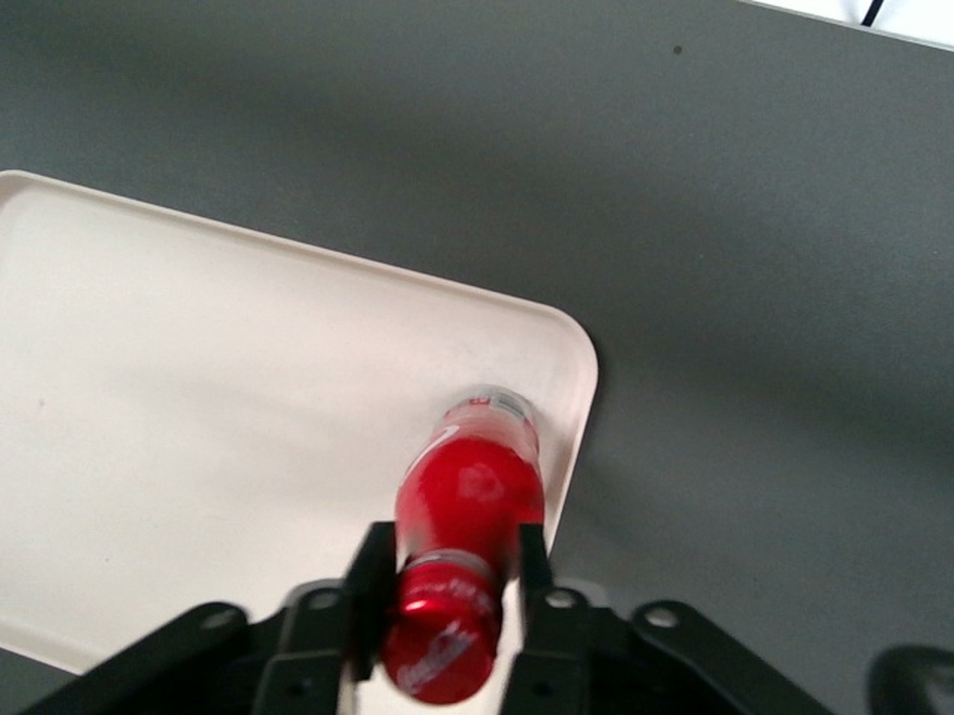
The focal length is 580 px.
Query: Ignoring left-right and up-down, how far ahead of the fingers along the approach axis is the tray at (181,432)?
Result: 16 cm from the fingertips.
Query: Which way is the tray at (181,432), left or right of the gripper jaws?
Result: Hmm, left.
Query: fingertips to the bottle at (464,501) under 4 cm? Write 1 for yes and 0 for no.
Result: 1
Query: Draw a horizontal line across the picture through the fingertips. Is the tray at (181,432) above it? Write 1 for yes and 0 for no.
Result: 1.
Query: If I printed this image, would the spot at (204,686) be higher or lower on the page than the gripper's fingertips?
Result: The spot at (204,686) is lower in the image.
